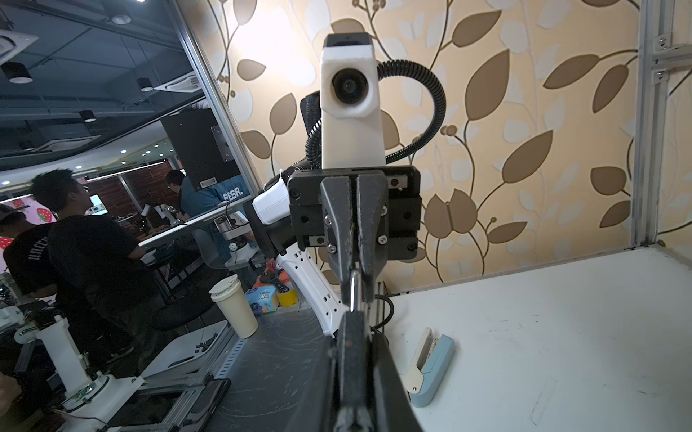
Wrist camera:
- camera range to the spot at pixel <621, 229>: 683 millimeters
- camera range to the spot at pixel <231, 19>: 630 millimeters
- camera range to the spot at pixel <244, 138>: 735 millimeters
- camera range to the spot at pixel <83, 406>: 644 millimeters
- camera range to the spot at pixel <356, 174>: 176 millimeters
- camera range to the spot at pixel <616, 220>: 677 millimeters
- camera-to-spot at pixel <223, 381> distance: 653 millimeters
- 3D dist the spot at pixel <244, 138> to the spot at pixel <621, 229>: 1116 millimeters
